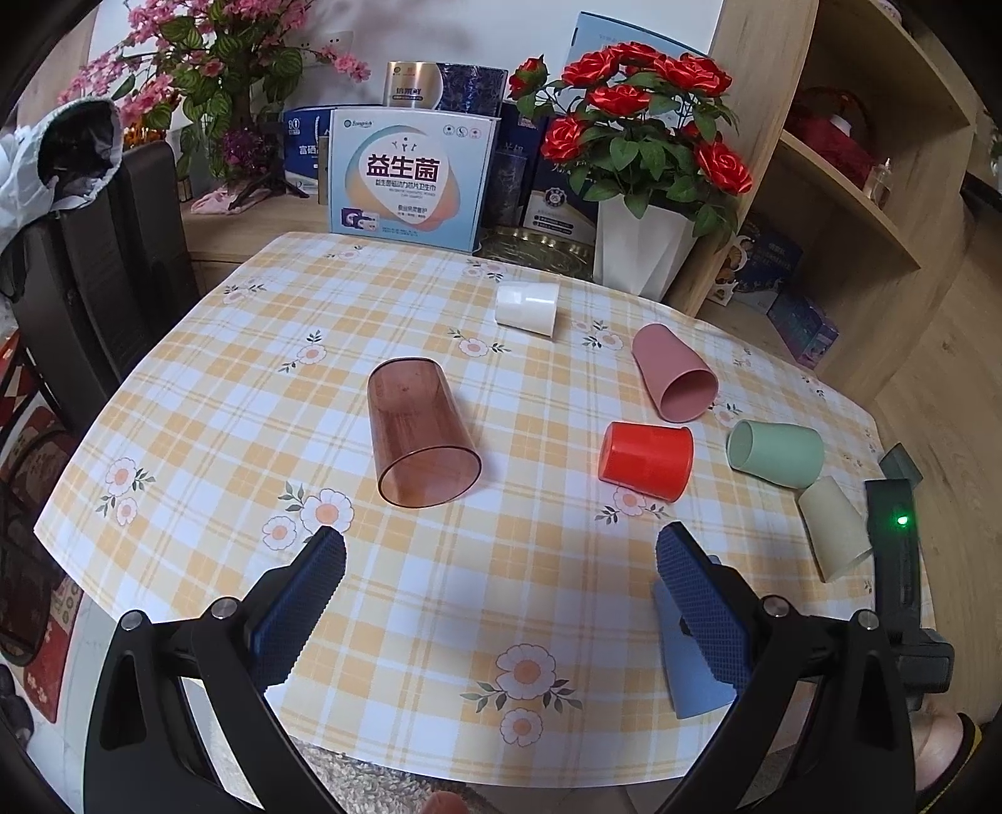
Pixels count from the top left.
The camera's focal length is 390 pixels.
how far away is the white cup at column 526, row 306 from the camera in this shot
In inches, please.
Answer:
Close to 16.0 in.
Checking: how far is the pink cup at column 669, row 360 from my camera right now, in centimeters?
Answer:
Depth: 37.0 cm.
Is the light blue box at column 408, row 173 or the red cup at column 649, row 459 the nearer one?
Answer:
Closer: the red cup
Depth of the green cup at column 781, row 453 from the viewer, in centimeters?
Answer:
32.4 cm.
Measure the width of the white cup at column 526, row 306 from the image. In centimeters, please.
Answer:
Just about 6.7 cm.
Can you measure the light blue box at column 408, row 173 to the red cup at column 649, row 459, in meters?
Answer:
Roughly 0.557 m in a straight line.
